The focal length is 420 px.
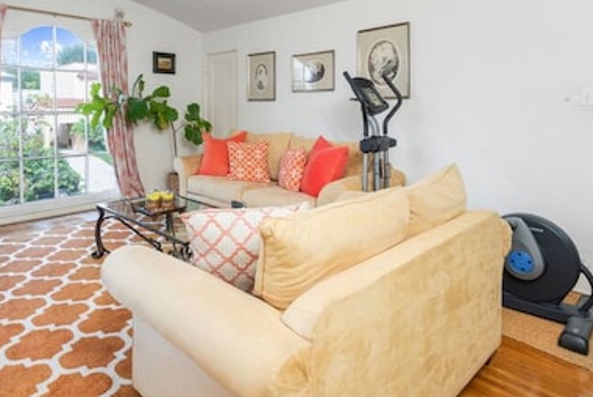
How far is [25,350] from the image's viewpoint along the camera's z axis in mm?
2173

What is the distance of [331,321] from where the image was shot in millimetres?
1111

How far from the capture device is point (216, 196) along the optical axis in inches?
163

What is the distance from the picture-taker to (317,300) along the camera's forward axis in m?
1.14

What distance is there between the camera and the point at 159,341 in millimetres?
1537

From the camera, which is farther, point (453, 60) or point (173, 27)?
point (173, 27)

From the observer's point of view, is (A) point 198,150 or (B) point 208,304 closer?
(B) point 208,304

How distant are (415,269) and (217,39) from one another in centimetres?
475

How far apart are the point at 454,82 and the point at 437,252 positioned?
7.22 ft

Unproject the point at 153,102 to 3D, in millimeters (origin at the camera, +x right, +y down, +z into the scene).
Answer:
(-1694, -1142, 4812)

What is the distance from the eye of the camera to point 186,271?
1.43 metres

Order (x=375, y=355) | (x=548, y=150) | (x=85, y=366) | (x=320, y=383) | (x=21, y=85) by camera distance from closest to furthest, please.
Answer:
(x=320, y=383), (x=375, y=355), (x=85, y=366), (x=548, y=150), (x=21, y=85)

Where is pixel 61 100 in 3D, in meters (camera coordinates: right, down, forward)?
(-2.61, -1.09, 4.44)

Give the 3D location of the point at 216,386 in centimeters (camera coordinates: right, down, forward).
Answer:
(-24, 55, 133)

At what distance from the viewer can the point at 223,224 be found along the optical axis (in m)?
1.45

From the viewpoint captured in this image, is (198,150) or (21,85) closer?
(21,85)

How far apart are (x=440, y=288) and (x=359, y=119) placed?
267cm

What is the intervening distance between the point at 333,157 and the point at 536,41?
5.52 ft

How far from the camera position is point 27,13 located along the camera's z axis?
4.00m

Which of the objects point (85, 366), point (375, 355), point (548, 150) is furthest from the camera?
point (548, 150)

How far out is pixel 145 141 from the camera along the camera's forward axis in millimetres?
5163

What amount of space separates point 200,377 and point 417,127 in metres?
2.83

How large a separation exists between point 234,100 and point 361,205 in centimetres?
416
